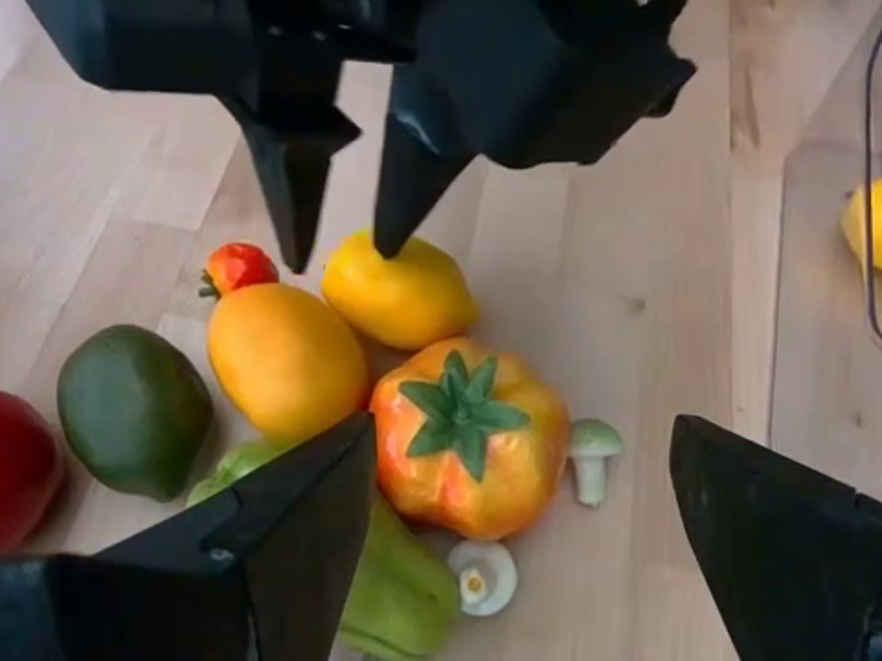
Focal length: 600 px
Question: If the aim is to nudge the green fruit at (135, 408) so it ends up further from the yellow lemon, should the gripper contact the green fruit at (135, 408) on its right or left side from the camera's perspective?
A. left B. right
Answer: B

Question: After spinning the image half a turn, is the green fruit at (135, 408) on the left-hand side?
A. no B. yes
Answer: A

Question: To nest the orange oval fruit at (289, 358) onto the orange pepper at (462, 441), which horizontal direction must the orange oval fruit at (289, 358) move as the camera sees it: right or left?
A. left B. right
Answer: B

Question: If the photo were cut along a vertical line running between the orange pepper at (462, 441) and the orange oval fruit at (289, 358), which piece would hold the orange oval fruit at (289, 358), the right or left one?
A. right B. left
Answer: B

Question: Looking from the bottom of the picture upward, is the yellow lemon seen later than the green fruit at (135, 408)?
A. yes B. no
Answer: A

